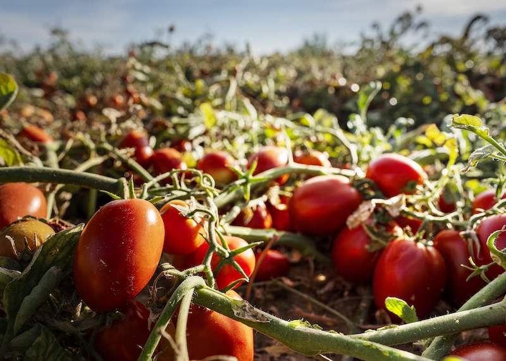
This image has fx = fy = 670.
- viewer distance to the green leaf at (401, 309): 39 centimeters.
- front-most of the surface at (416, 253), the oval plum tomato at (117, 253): The oval plum tomato at (117, 253).
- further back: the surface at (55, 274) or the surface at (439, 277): The surface at (439, 277).
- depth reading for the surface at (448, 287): 52 centimeters.
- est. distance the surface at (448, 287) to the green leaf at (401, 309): 14 centimeters.
